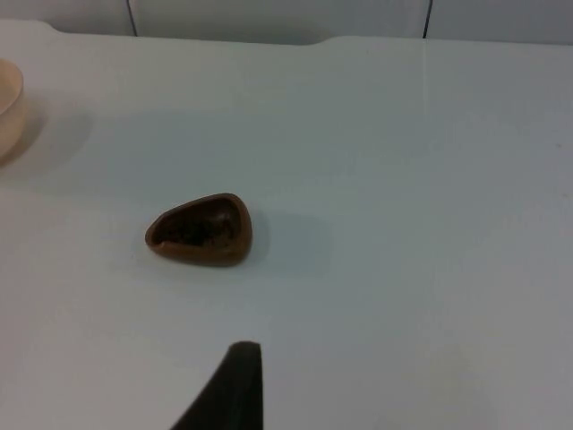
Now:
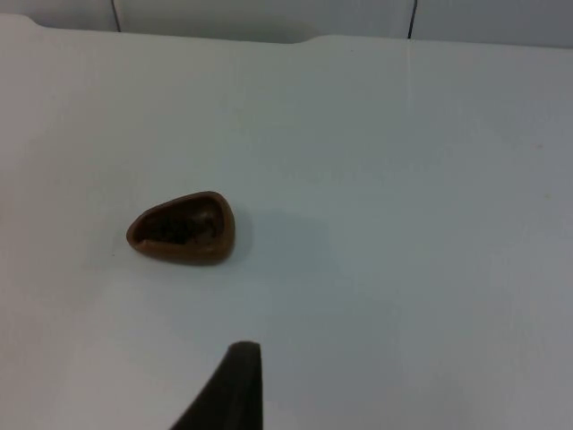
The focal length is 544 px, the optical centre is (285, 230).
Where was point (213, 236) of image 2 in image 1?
[230, 237]
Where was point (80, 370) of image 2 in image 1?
[102, 369]
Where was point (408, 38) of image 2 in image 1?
[423, 38]
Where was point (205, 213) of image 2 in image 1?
[222, 215]
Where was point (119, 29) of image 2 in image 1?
[135, 32]
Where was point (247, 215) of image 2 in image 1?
[263, 216]
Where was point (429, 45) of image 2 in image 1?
[442, 44]
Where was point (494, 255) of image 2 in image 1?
[510, 255]
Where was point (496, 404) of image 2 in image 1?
[512, 403]
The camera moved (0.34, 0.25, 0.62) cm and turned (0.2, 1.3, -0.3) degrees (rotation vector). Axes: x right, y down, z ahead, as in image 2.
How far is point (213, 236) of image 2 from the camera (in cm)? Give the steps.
In image 1: (230, 237)
Lens distortion: small
Corrected for the turn = (230, 237) rotated by (-0.2, -1.3, 0.3) degrees = (217, 239)
Disparity in x = 217 − 213 = 4 px, too small to triangulate
Depth ≈ 50.1 cm
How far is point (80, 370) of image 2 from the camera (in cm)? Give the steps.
In image 1: (102, 369)
Lens distortion: small
Corrected for the turn = (102, 369) rotated by (-0.2, -1.3, 0.3) degrees = (87, 371)
Disparity in x = 87 − 80 = 7 px, too small to triangulate
Depth ≈ 41.7 cm
